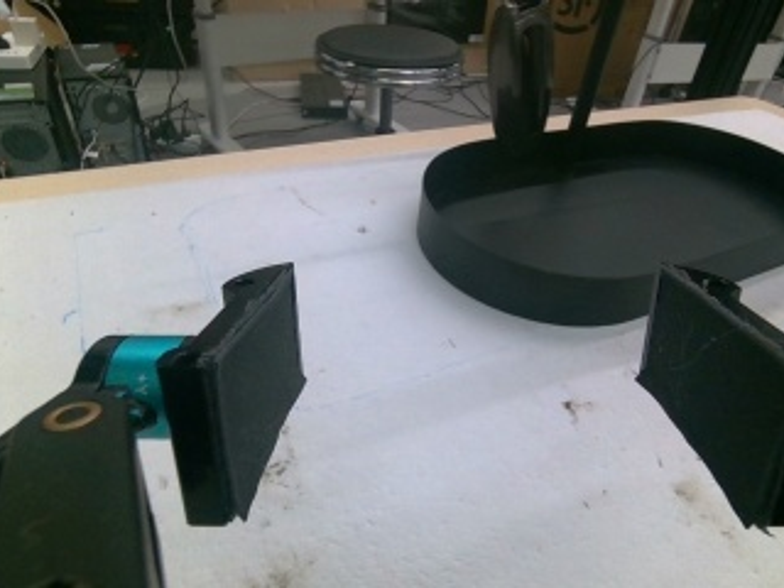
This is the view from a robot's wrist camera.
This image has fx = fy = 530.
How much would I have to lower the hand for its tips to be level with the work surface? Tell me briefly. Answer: I'd estimate 9.1 cm.
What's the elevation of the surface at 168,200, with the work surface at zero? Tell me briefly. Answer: Its height is 0.0 cm.
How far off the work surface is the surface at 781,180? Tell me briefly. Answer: It's 1.7 cm up.
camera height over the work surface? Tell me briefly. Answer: It's 16.6 cm up.
